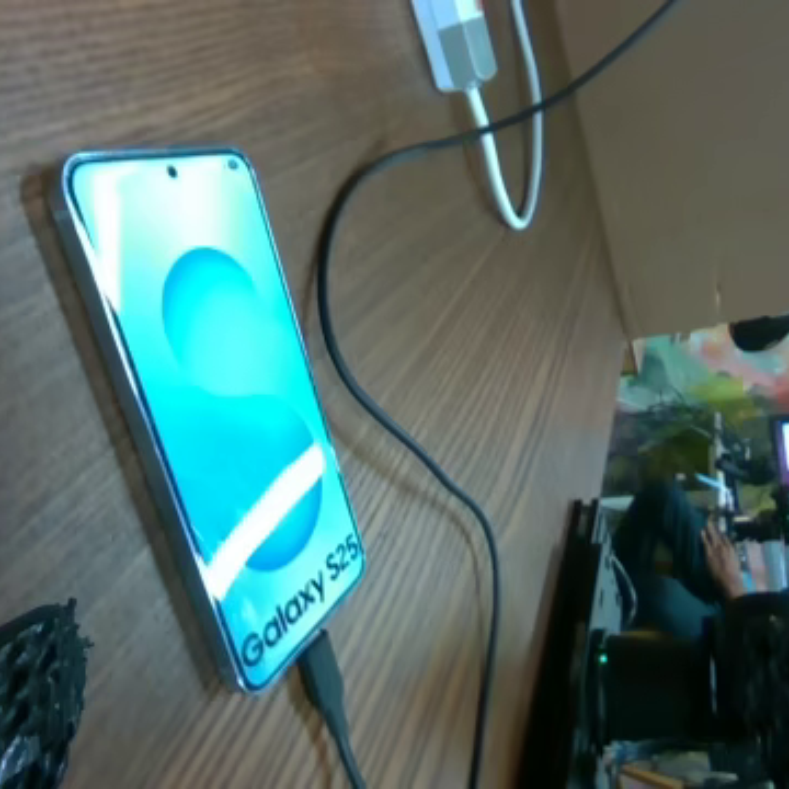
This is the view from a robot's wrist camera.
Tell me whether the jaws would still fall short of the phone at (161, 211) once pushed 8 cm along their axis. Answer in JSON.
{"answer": true}

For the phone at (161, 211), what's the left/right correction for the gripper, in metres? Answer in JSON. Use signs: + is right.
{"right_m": -0.068}

